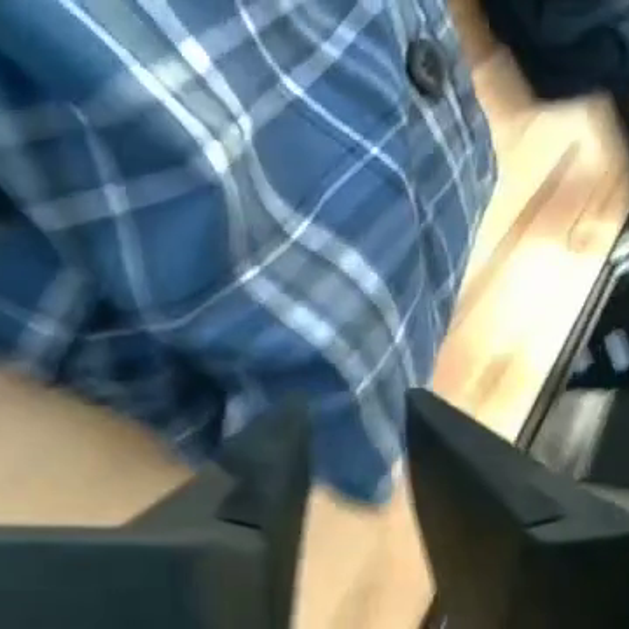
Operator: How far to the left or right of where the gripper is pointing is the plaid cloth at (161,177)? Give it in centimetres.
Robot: 4.1 cm left.
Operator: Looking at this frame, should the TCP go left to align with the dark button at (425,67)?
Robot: No.
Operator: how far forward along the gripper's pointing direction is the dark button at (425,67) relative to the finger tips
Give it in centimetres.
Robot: Approximately 9.8 cm.
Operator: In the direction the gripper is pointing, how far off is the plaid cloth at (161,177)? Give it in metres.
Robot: Approximately 0.022 m.
